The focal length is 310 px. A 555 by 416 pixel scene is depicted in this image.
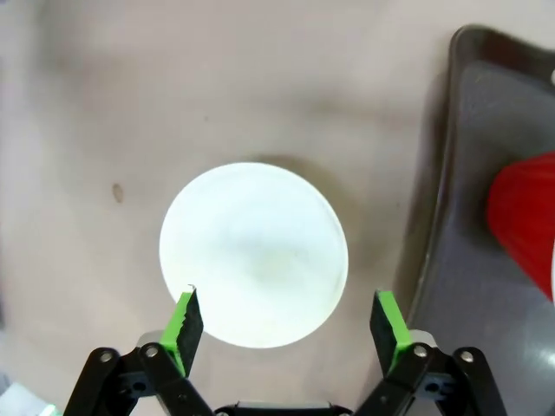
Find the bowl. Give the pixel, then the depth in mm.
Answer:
[253, 253], 184 mm

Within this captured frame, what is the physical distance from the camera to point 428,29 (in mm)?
181

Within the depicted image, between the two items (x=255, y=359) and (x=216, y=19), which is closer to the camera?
(x=216, y=19)

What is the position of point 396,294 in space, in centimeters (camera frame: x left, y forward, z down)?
(-8.9, 21.9, 6.0)

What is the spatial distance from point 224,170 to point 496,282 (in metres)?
0.220

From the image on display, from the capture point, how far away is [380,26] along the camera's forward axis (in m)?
0.186

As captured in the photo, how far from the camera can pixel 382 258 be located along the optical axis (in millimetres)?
216

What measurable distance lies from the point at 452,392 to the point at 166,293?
0.224 metres

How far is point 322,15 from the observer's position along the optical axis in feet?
0.627

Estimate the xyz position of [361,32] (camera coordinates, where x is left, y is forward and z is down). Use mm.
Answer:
(-58, 190, -128)

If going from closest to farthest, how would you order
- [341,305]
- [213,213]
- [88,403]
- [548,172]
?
[88,403], [548,172], [213,213], [341,305]

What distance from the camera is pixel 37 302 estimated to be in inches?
11.15

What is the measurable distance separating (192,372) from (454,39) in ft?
1.110

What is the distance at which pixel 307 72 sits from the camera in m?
0.201

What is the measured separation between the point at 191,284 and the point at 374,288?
0.130 m

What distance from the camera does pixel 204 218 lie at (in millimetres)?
181

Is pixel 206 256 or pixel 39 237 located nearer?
pixel 206 256

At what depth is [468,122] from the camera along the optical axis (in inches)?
7.39
